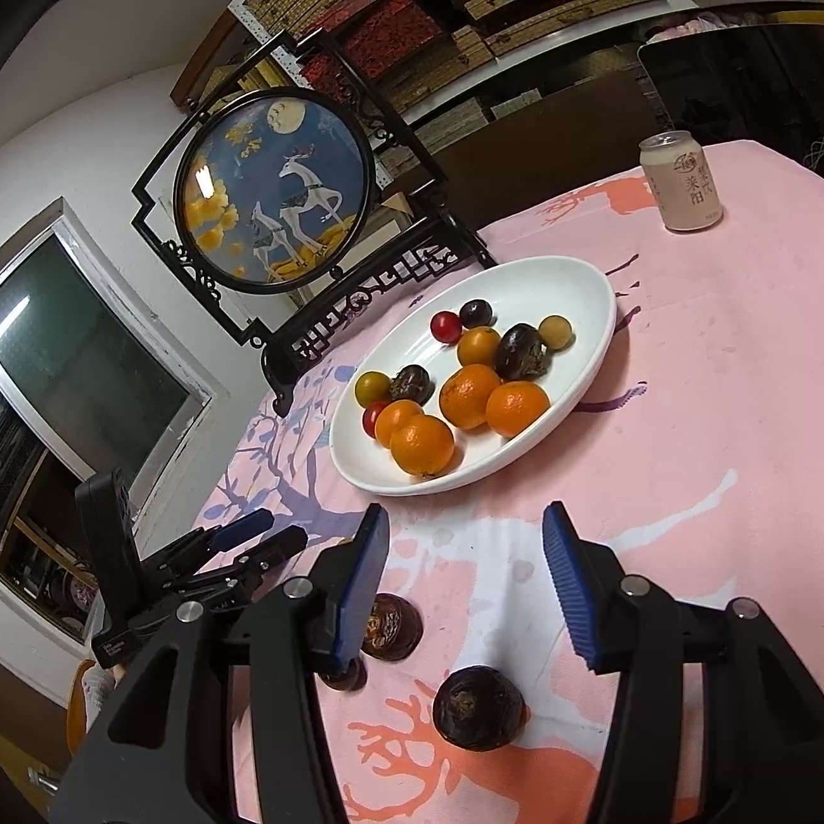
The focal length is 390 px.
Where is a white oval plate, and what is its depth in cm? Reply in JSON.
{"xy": [575, 285], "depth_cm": 29.7}
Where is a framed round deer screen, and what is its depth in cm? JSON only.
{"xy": [274, 193], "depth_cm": 42.2}
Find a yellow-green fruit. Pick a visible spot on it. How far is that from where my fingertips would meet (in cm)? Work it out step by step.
Where the fingertips would meet: at (472, 522), depth ≈ 12.9 cm
Yellow-green fruit: at (371, 388), depth ≈ 33.5 cm
Ahead = object depth - fingertip depth = 33.5 - 12.9 = 20.6 cm
Right of the fingertips ≈ -8.7 cm
Down from the fingertips ≈ -5.9 cm
Distance = √(ahead² + right² + down²) = √(20.6² + (-8.7)² + (-5.9)²) = 23.1 cm
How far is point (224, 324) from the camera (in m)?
0.523
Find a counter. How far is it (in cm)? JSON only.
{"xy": [791, 379], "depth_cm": 15.4}
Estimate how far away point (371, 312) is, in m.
0.606
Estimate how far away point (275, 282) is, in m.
0.496
